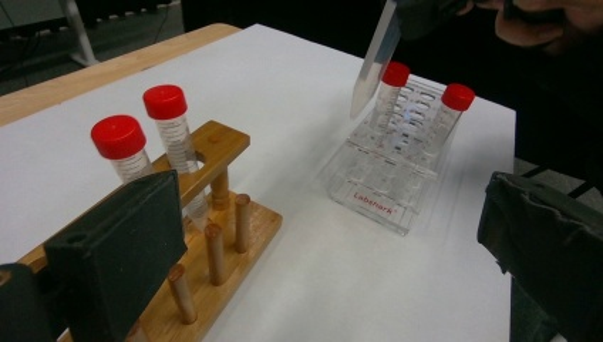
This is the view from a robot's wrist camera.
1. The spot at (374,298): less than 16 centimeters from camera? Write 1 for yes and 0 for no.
0
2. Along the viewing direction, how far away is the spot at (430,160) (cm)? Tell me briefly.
Looking through the camera, the spot at (430,160) is about 25.3 centimeters away.
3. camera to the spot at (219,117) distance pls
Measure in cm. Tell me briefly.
The spot at (219,117) has a depth from the camera of 37.9 centimeters.
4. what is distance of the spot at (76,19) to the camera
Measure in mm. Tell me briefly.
The distance between the lens and the spot at (76,19) is 1436 millimeters.
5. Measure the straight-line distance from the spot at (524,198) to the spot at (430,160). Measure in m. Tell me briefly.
The Euclidean distance from the spot at (524,198) to the spot at (430,160) measures 0.189 meters.
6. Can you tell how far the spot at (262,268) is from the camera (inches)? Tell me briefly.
From the viewpoint of this photo, the spot at (262,268) is 9.5 inches away.
